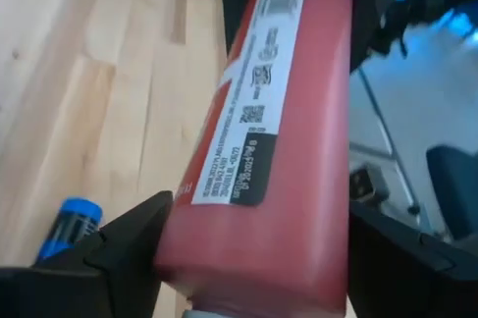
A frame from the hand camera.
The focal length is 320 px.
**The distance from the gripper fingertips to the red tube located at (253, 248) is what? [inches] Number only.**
1.7

